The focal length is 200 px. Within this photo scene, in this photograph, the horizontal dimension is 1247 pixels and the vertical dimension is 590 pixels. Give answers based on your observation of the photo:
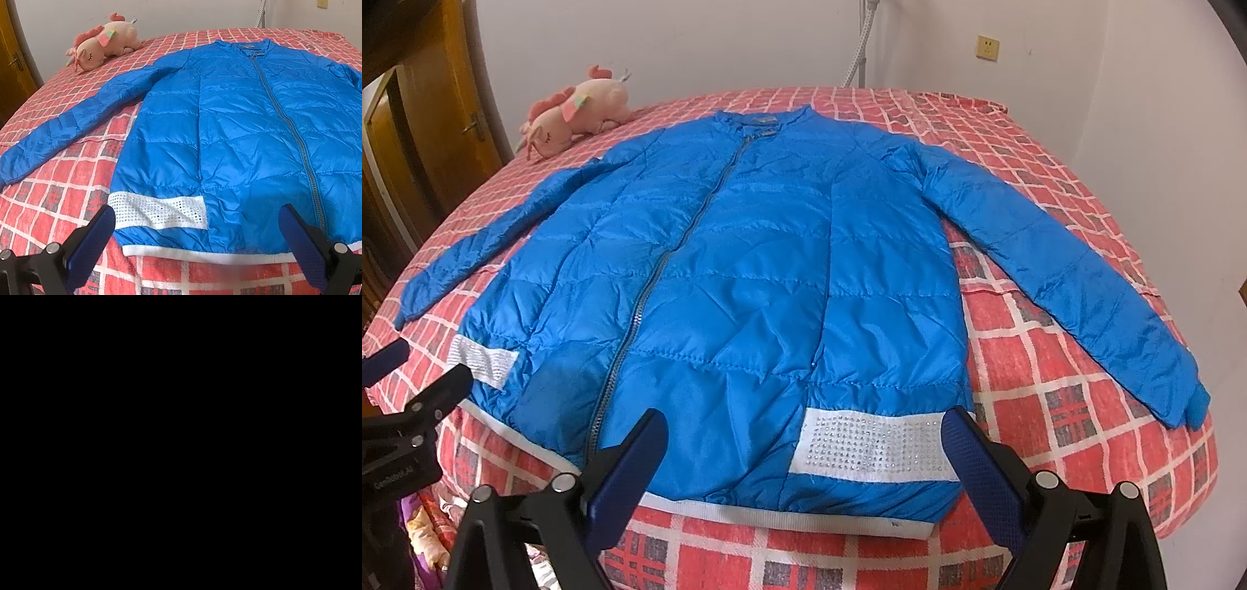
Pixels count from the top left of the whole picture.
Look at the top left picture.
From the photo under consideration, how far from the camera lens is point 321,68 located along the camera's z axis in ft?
1.223

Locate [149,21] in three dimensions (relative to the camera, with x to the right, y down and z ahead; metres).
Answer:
(-0.224, -0.825, 1.107)

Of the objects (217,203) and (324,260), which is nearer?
(324,260)

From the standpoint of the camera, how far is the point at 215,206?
18.7cm

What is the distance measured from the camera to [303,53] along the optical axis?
44.1 centimetres

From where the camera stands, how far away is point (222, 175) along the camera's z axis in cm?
21.5

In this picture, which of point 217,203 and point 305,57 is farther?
point 305,57

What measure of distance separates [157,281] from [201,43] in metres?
0.704

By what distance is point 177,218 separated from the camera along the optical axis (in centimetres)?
17.5

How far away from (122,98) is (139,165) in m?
0.187

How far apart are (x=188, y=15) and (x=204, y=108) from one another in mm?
1079

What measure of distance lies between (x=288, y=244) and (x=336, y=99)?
31.4cm

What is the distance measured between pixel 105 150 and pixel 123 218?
6.07 inches

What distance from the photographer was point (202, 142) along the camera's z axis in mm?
254

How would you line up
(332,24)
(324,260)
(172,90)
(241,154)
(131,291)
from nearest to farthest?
(324,260) < (131,291) < (241,154) < (172,90) < (332,24)

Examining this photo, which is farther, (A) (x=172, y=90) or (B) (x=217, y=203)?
(A) (x=172, y=90)

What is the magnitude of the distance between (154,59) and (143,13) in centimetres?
79.4

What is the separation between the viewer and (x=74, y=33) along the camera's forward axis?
1180 millimetres

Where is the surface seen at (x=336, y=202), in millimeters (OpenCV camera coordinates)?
(153, 54, 146)

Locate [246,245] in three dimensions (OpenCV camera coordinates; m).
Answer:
(0.055, 0.084, 0.149)

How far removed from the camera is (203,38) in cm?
68.6

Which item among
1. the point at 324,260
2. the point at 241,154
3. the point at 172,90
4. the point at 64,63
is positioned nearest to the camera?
the point at 324,260

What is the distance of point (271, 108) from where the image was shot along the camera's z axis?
27.7 cm
